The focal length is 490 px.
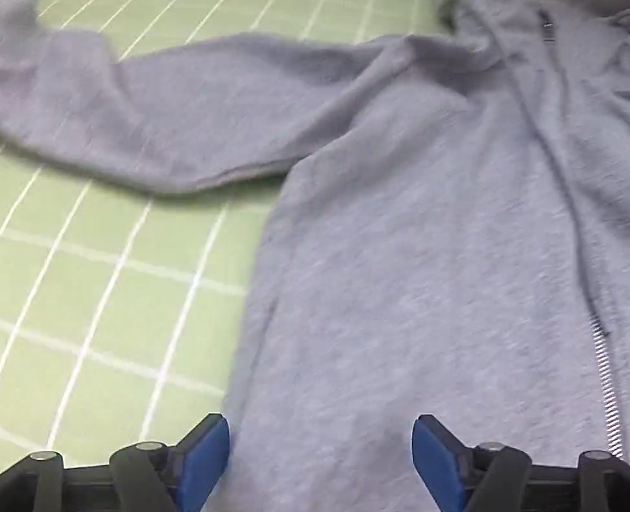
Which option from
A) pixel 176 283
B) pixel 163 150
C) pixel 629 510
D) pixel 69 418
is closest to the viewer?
pixel 629 510

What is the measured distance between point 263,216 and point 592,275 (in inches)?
6.47

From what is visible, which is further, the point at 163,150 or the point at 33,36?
the point at 33,36

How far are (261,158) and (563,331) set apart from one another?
0.533ft

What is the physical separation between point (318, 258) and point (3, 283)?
14.0 centimetres

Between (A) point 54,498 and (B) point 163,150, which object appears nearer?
(A) point 54,498

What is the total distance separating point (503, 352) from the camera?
0.185 metres

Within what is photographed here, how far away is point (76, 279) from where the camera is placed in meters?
0.187

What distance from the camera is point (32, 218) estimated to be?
0.654ft

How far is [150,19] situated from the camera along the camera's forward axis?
0.291 metres

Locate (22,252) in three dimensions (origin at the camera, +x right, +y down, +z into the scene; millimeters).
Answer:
(-132, -5, 190)

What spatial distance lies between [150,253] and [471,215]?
146mm

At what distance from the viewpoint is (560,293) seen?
207 mm

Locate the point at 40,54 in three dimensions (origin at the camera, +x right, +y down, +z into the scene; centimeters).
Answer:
(-17.9, -13.8, 26.2)

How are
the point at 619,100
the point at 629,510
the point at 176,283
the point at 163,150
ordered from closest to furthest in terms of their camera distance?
1. the point at 629,510
2. the point at 176,283
3. the point at 163,150
4. the point at 619,100

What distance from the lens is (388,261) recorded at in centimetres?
20.0

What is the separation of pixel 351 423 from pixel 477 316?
0.072 meters

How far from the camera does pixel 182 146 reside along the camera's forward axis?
0.231 metres

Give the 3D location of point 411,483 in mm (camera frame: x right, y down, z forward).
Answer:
(33, 77, 149)

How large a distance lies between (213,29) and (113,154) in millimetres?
123

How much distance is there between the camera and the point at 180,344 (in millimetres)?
178

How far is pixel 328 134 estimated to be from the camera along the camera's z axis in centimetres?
23.3

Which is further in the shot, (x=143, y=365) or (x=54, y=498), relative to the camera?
(x=143, y=365)
